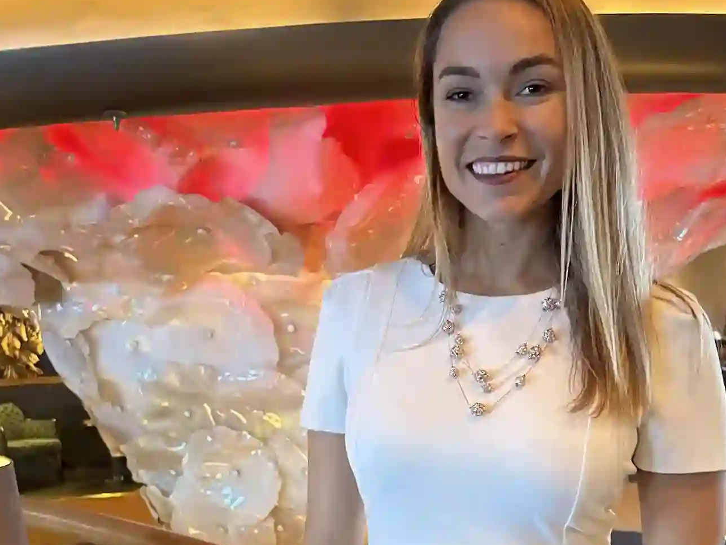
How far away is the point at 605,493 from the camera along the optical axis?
698mm

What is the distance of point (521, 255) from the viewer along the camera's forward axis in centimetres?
75

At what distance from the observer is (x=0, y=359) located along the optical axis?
6764 millimetres

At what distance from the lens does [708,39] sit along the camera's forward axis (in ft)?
2.64

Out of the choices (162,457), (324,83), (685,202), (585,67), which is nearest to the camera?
(585,67)

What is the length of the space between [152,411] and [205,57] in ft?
1.87

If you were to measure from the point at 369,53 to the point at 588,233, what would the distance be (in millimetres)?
253

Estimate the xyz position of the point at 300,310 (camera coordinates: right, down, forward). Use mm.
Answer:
(-73, 44, 1151)

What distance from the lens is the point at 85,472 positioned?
18.8 feet

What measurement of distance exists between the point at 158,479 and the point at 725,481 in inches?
32.0

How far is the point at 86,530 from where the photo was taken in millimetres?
1593

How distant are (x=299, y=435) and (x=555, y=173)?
0.63 metres

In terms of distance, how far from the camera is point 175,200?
3.24 feet

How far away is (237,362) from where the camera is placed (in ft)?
3.84

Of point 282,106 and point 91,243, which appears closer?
point 282,106

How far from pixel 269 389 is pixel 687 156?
542mm

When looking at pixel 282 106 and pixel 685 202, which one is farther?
pixel 685 202

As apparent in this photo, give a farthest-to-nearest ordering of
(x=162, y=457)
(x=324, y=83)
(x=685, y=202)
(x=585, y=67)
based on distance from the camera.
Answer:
(x=162, y=457) > (x=685, y=202) > (x=324, y=83) > (x=585, y=67)

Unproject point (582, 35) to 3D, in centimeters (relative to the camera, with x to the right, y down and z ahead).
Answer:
(15, -16, 69)

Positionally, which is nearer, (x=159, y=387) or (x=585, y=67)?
(x=585, y=67)

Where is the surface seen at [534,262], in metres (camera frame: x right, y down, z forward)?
(0.13, -0.01, 0.75)

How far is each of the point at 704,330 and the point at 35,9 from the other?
65 cm

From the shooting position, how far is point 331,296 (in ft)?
2.66
